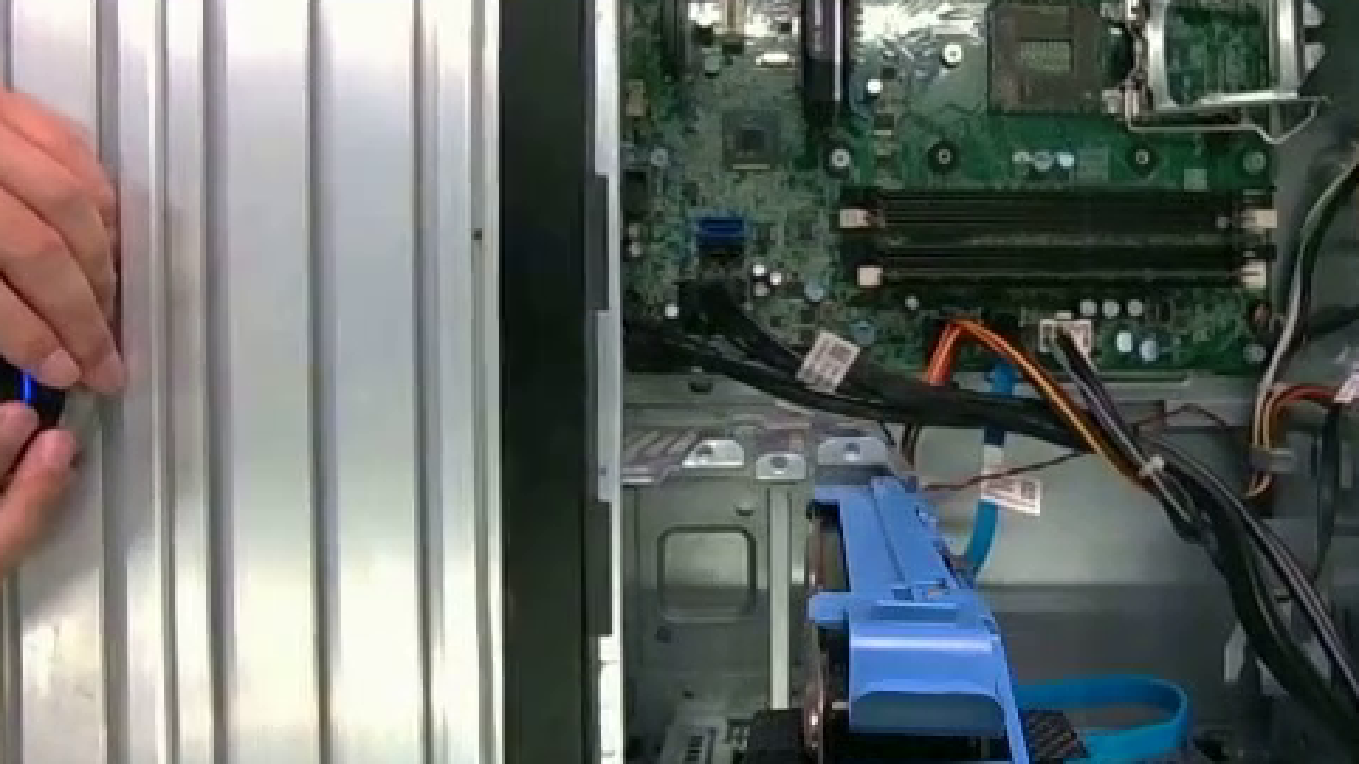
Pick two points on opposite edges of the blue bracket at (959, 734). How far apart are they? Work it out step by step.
Real size ≈ 2.0 cm
Edges: (850, 745), (1019, 729)
Apparent size = √((1019 - 850)² + (745 - 729)²) = 170 px
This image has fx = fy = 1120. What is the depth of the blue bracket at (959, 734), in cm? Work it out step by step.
Distance from the camera = focal length × real size / apparent size = 1120 × 2.0 / 170 = 13.2 cm
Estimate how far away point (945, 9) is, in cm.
41.8
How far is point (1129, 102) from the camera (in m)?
0.42
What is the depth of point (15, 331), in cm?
38.1
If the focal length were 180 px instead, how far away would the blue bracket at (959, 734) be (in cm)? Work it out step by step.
Distance from the camera = focal length × real size / apparent size = 180 × 2.0 / 170 = 2.1 cm
